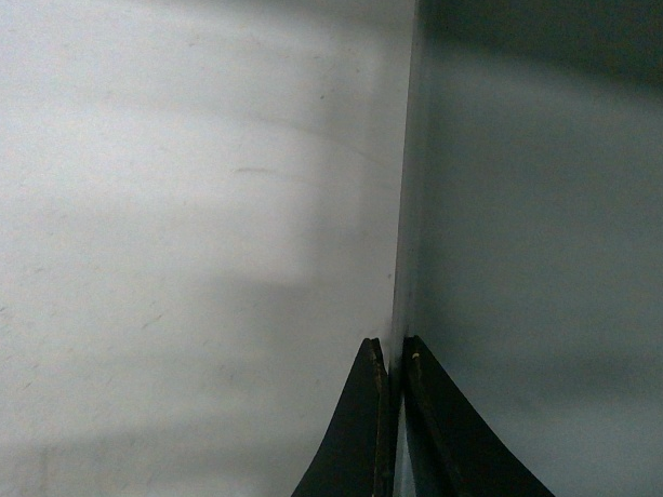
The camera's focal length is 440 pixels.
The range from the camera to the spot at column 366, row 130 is 4.6 in.
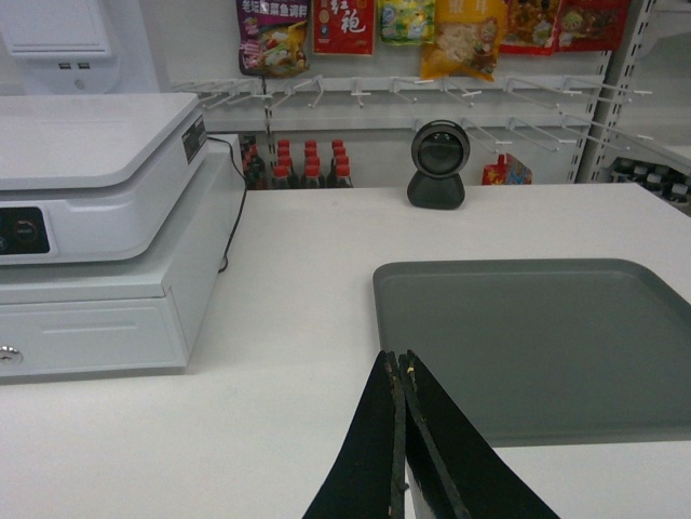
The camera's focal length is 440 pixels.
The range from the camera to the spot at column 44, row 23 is 20.8 in.
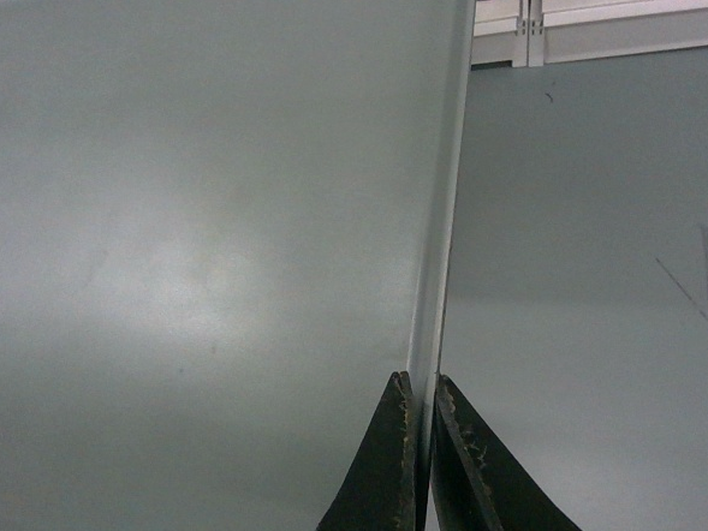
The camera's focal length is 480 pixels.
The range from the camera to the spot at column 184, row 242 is 5.5 in.
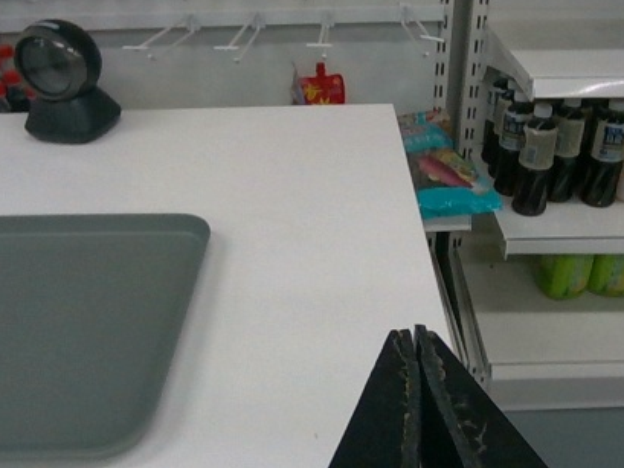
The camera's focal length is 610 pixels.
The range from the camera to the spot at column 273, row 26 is 46.6 in.
